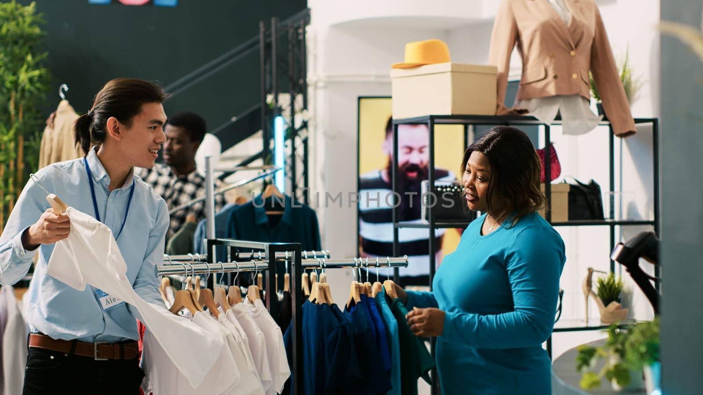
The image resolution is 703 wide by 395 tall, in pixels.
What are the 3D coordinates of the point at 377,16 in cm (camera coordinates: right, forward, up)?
(22, 585, 153)

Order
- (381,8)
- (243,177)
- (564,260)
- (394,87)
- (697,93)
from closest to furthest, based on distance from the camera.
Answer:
(697,93) → (564,260) → (394,87) → (381,8) → (243,177)

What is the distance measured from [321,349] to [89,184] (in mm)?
940

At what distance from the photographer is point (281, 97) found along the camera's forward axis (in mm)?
8133

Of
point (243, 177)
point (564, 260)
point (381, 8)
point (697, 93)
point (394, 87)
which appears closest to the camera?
point (697, 93)

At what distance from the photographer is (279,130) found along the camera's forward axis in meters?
5.86

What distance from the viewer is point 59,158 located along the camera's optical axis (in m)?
5.95

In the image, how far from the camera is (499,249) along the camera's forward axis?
2.03 m

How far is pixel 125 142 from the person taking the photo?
2170 millimetres

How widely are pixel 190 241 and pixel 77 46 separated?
5722 mm

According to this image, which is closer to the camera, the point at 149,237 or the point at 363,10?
the point at 149,237

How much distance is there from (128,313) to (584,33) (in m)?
2.96

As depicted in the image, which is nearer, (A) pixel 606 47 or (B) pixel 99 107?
(B) pixel 99 107

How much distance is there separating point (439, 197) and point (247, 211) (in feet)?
4.02

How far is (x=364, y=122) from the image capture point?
20.7 ft

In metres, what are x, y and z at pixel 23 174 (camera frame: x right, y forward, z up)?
(-3.66, 7.74, 0.26)

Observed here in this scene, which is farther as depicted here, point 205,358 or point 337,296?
point 337,296

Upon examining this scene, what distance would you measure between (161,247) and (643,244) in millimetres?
1498

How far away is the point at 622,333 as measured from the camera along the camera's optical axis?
1291 mm

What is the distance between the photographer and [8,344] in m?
3.47

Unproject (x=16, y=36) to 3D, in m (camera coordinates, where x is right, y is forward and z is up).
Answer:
(-3.63, 7.52, 1.74)

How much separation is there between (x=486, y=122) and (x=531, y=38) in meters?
0.52

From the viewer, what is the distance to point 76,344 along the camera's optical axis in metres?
2.07
